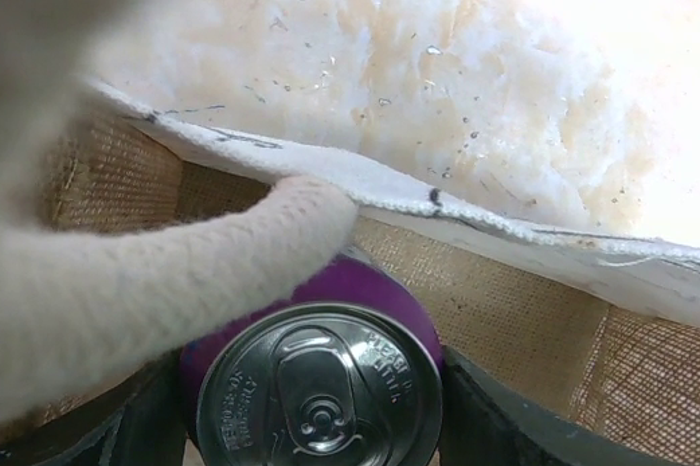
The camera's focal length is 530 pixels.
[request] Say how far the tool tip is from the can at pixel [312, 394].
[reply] 0.038 metres
